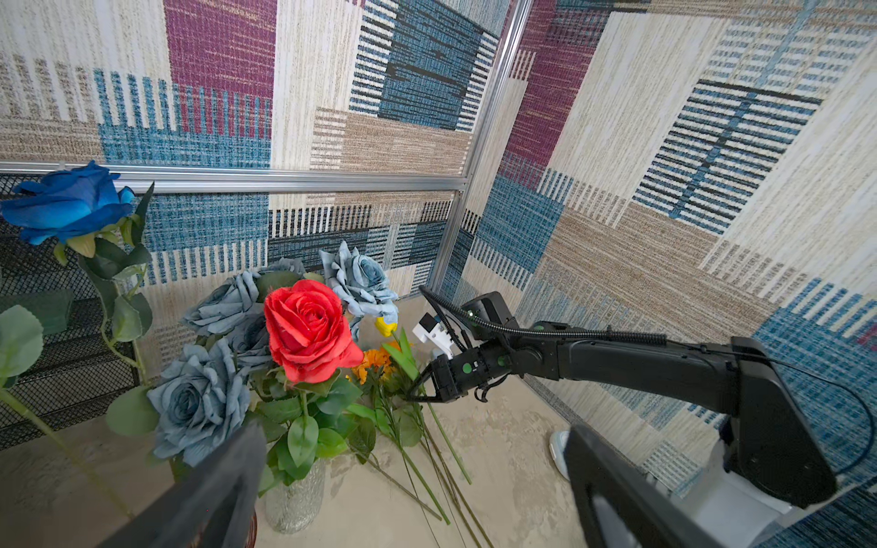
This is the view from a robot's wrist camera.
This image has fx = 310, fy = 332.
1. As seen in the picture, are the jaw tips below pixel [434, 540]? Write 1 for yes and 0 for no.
0
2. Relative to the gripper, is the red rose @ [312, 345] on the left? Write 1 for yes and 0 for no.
1
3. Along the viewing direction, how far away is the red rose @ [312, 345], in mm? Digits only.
234
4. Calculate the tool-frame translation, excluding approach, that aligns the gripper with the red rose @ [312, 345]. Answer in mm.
86 left / 68 down
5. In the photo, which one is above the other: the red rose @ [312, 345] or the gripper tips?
the red rose @ [312, 345]
